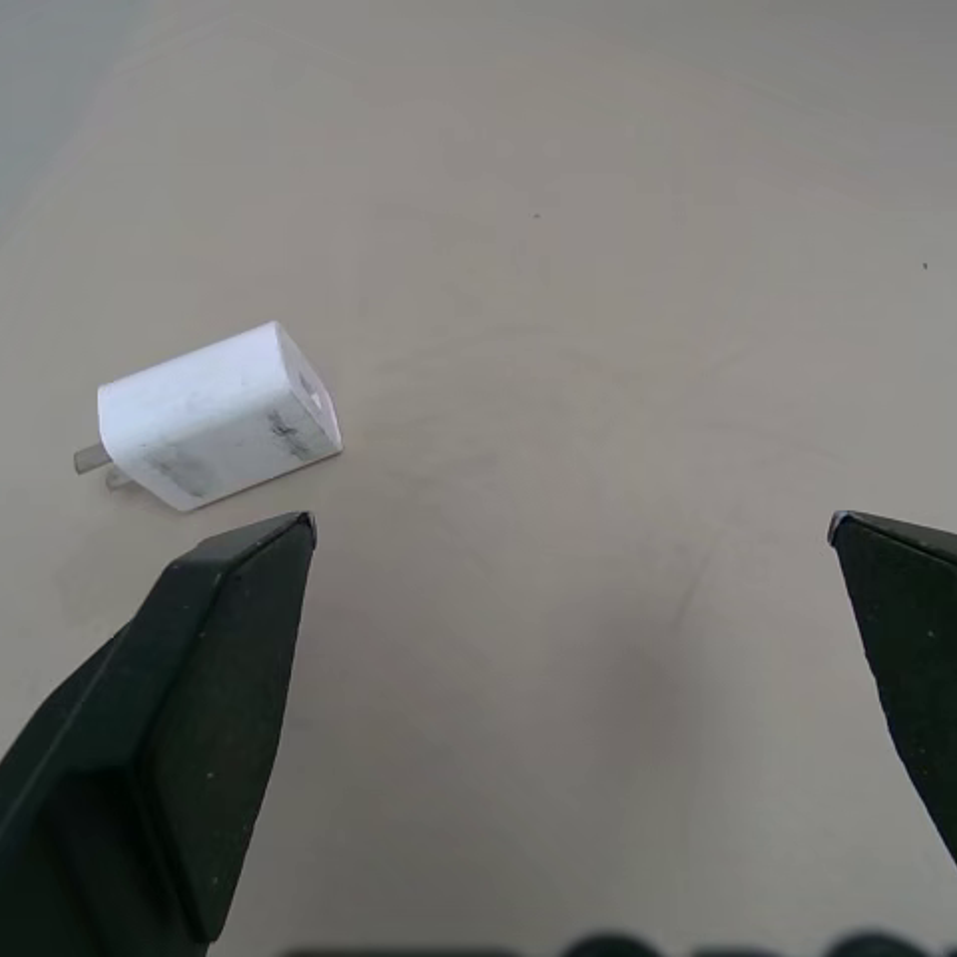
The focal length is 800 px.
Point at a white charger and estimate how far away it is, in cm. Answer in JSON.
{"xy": [220, 419], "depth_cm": 14.2}
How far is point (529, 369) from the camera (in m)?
0.17
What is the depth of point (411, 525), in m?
0.16
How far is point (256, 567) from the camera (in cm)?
8.2
